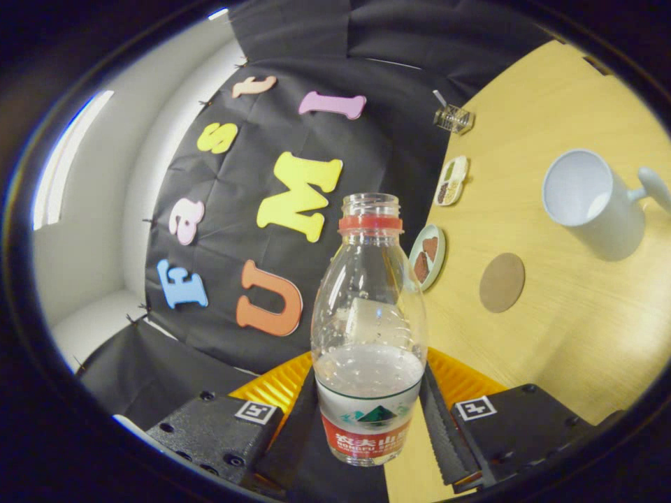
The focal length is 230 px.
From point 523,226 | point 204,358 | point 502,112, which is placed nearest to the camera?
point 523,226

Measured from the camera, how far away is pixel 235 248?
2.889 feet

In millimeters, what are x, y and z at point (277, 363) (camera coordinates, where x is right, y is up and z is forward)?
(-284, -578, 881)

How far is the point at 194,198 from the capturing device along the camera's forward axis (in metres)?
0.879

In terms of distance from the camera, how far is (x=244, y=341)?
2.922 ft

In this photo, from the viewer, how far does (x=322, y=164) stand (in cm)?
82.7

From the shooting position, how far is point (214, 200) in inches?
34.38

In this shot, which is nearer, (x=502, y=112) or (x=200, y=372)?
(x=502, y=112)

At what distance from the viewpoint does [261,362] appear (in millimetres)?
885

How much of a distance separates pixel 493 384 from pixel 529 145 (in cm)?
43.2

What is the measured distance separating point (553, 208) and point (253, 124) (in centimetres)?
112.4

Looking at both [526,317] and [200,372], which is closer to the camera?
[526,317]

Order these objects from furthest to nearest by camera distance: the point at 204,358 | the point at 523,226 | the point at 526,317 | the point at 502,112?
1. the point at 204,358
2. the point at 502,112
3. the point at 523,226
4. the point at 526,317

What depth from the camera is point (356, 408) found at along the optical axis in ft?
0.257

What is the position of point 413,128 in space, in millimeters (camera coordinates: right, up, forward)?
(313, 611, 788)

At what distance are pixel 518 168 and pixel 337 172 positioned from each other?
2.150 feet

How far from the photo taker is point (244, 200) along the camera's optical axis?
864 mm

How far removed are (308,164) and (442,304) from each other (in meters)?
0.744

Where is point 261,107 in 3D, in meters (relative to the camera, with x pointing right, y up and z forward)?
(-0.387, 0.780, 0.808)

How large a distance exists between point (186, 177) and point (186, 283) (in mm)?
584

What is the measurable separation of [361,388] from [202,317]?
3.596 feet

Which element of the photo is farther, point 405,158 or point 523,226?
point 405,158

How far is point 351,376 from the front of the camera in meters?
0.083
